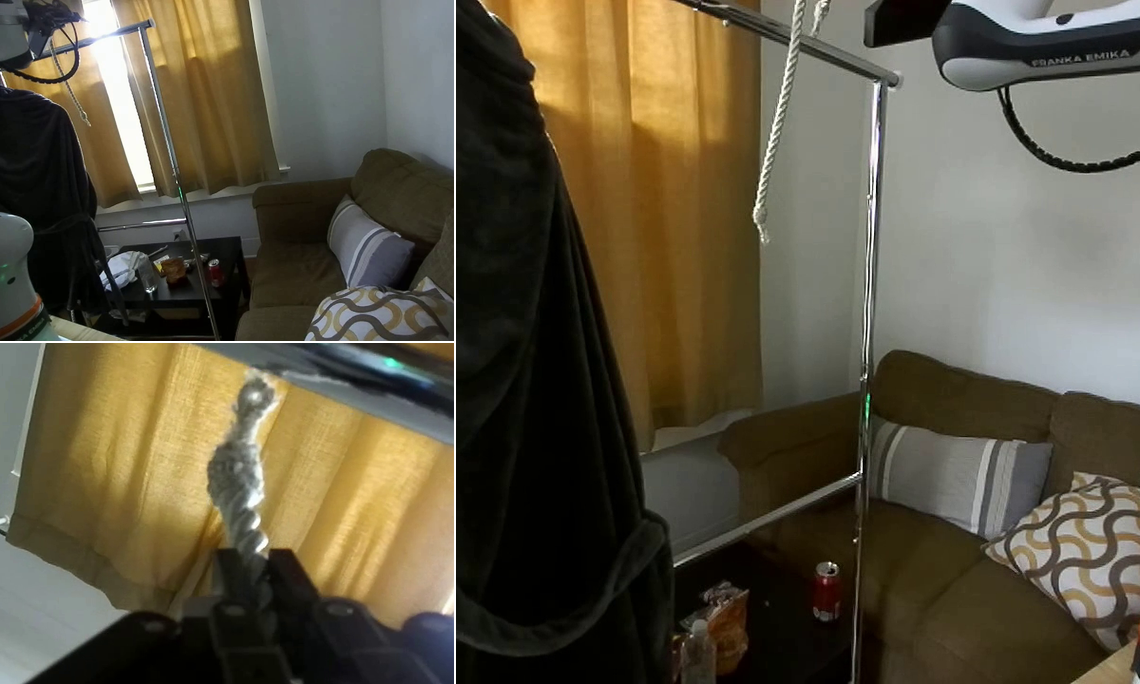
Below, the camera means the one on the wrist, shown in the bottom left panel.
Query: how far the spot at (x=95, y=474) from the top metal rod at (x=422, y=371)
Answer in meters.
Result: Approx. 1.012 meters
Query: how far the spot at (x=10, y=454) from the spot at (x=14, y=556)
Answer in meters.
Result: Approx. 0.281 meters
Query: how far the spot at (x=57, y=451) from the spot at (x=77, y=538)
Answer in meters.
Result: Approx. 0.191 meters
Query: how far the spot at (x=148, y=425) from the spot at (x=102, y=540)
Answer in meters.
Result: Approx. 0.272 meters
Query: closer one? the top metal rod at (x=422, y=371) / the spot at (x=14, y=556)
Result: The top metal rod at (x=422, y=371)
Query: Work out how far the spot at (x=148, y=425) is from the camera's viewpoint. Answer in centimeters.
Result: Approx. 106.5 centimeters
